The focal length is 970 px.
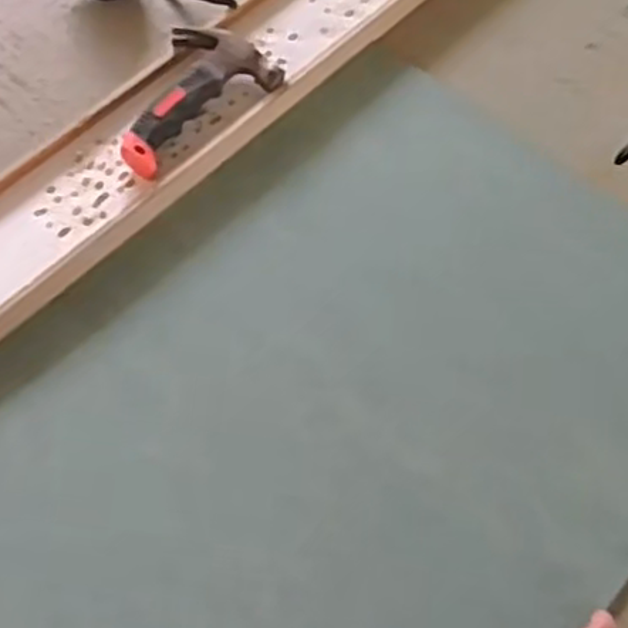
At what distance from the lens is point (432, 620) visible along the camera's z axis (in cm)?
66.9

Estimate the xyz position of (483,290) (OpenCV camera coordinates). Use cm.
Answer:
(12.6, -2.0, 75.2)

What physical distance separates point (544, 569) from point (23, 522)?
346mm

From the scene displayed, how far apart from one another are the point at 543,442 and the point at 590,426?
35mm

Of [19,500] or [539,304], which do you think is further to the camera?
[539,304]

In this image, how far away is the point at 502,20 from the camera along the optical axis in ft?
2.975

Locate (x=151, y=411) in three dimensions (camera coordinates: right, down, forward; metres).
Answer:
(-0.117, 0.068, 0.703)

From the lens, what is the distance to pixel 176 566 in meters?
0.654

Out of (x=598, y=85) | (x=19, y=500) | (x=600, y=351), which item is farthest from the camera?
(x=598, y=85)

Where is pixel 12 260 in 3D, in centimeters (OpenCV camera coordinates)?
(-24.1, -4.2, 75.9)

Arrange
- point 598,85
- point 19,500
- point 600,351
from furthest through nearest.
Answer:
point 598,85
point 600,351
point 19,500

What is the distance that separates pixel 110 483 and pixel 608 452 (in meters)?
0.343

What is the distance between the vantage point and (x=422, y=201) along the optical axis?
2.536 feet

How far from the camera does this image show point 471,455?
2.352 ft

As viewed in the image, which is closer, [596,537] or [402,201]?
[596,537]

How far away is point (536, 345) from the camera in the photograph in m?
0.741

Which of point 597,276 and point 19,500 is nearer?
point 19,500

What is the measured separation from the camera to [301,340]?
0.734 meters

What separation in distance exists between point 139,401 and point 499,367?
0.860 ft

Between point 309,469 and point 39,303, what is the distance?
244 millimetres

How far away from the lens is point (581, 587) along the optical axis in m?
0.683

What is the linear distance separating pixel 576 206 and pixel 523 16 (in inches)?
9.33

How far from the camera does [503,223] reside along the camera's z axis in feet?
2.514
